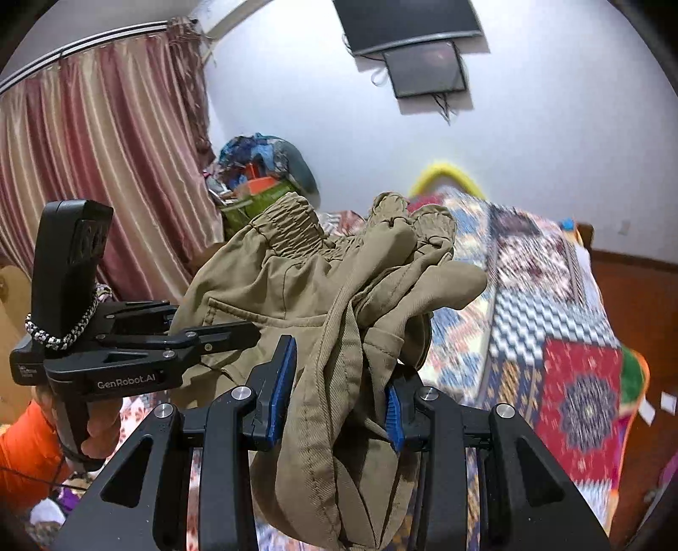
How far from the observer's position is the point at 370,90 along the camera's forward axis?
1.195 m

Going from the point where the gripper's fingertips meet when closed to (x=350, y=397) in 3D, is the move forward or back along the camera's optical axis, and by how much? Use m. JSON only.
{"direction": "back", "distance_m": 0.035}

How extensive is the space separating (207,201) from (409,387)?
195.1 cm

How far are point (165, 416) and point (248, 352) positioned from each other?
0.372ft

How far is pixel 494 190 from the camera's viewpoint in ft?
3.966

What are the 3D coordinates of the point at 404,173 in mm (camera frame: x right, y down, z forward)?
(435, -644, 1432)

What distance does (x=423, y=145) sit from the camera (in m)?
1.270

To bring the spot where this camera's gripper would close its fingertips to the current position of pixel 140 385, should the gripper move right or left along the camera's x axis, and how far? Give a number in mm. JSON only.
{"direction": "left", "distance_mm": 104}

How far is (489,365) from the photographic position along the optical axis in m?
0.285

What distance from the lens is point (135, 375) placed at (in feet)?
0.335

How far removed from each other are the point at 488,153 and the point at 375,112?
0.678 metres

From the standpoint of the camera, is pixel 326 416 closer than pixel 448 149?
Yes

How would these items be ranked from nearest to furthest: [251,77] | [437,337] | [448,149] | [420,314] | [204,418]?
[204,418] < [420,314] < [437,337] < [448,149] < [251,77]

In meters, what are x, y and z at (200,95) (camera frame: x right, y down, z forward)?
(-1.074, -1.516, 1.543)

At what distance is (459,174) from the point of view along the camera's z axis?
1.260 metres

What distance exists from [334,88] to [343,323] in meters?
1.652

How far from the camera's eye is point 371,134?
137.3 cm

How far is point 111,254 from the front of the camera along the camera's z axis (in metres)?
1.175

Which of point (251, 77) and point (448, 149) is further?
point (251, 77)

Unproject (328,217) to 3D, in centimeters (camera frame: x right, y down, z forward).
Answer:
(-1.7, -28.8, 117.1)

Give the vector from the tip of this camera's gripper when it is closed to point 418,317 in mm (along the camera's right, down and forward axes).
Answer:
(37, -20, -18)

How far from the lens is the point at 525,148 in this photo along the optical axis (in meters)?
0.966

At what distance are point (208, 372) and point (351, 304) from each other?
12.3 cm

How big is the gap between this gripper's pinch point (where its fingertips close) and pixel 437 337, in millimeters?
275

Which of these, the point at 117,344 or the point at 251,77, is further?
the point at 251,77

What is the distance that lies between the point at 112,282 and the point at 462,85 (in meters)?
2.227

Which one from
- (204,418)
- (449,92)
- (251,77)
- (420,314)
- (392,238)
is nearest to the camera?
(204,418)
